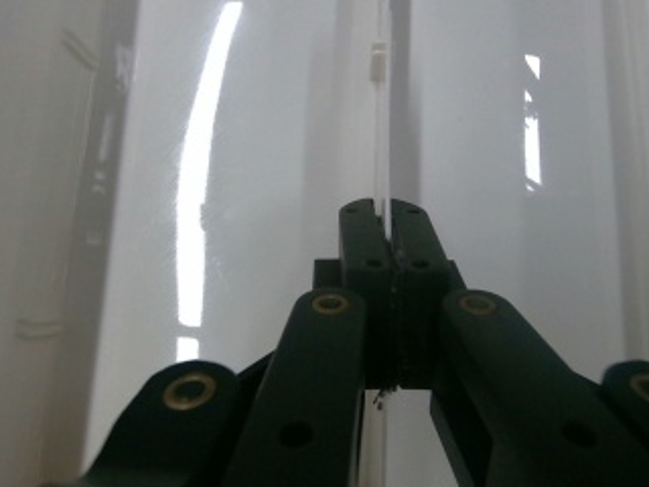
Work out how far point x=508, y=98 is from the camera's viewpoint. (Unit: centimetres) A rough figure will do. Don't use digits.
Nineteen centimetres
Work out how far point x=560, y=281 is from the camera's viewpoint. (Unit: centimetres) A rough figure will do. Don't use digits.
Eighteen centimetres
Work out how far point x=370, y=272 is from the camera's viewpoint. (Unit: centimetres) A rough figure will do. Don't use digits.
Nine centimetres
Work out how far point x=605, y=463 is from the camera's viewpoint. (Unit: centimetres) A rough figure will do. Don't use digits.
Five centimetres
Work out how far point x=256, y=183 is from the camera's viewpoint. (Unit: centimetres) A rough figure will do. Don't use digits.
Nineteen centimetres
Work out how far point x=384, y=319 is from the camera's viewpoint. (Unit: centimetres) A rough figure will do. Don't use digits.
Nine centimetres
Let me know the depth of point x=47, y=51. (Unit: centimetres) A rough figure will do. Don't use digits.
Seventeen centimetres
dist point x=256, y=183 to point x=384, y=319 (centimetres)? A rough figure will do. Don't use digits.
Twelve centimetres
